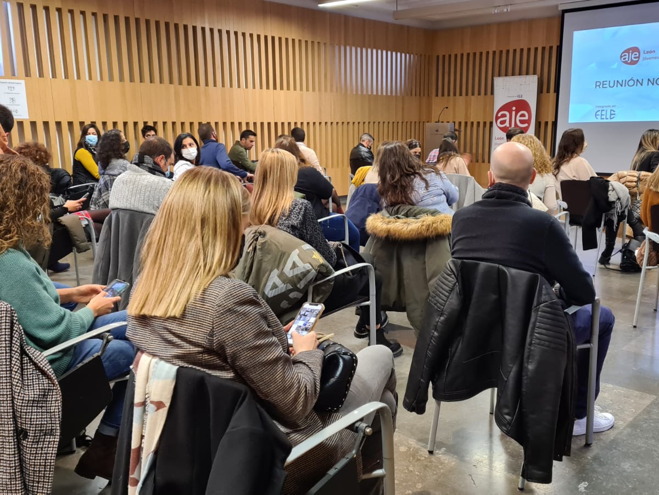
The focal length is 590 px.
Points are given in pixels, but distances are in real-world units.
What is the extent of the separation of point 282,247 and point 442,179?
166cm

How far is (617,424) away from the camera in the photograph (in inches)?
107

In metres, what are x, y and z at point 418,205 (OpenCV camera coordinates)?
(0.56, -0.26, 3.66)

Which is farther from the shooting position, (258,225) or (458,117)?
(458,117)

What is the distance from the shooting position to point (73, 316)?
2122 mm

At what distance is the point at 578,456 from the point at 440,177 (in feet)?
6.43

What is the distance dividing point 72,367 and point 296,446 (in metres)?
1.09

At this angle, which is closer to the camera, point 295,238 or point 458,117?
point 295,238

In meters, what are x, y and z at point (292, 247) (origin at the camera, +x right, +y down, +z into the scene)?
(-0.16, 0.00, 2.61)

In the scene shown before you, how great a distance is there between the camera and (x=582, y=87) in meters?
10.2

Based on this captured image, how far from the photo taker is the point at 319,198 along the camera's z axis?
13.5 ft

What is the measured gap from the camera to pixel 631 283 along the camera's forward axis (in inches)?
203

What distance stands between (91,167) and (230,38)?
3673 millimetres

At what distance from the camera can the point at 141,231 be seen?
3.17 meters

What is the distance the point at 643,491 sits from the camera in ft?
7.22

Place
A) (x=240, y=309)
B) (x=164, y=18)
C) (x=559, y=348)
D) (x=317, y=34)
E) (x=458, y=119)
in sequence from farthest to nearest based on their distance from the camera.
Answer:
(x=458, y=119) → (x=317, y=34) → (x=164, y=18) → (x=559, y=348) → (x=240, y=309)

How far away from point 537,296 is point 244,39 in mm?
8564

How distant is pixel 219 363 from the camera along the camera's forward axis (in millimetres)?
1397

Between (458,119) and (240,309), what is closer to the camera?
(240,309)

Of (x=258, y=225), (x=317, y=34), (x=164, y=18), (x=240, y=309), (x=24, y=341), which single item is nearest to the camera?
(x=240, y=309)

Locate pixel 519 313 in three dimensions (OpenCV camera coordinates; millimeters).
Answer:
(658, 228, 2005)

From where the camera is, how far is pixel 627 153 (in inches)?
385

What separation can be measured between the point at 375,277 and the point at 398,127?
9.30 m
